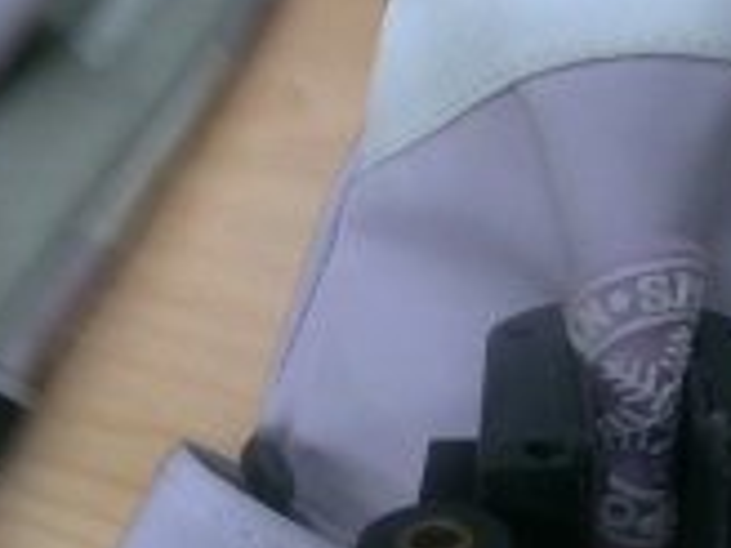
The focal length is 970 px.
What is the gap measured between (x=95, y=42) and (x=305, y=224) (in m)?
0.074

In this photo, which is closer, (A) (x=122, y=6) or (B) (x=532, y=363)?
(B) (x=532, y=363)

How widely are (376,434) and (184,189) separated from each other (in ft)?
0.497

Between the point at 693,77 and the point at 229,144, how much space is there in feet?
0.627

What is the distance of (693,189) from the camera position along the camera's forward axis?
0.315 feet

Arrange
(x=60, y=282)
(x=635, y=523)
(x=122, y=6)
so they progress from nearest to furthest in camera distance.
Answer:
(x=635, y=523) < (x=60, y=282) < (x=122, y=6)

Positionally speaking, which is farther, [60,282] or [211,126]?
[211,126]

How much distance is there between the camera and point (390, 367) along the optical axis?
0.132m

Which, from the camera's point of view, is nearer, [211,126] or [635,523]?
[635,523]

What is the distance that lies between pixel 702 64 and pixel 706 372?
31mm

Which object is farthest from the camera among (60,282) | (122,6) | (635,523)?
(122,6)

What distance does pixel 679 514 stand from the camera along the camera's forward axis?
9.0 centimetres

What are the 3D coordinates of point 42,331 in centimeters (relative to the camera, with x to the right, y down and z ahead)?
(-7.5, 1.4, 24.4)

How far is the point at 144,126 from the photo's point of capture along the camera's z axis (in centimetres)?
25.9

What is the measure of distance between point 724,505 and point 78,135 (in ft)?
0.699

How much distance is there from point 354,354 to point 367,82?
0.483 ft

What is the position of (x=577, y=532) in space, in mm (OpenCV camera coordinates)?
(17, 21, 75)

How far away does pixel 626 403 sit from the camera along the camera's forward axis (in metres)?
0.093

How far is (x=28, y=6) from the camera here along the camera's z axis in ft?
0.820

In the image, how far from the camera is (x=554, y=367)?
0.092 metres

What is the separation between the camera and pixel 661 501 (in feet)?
0.299

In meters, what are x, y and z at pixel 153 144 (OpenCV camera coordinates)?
(-0.052, -0.032, 0.260)

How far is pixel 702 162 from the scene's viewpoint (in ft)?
0.315
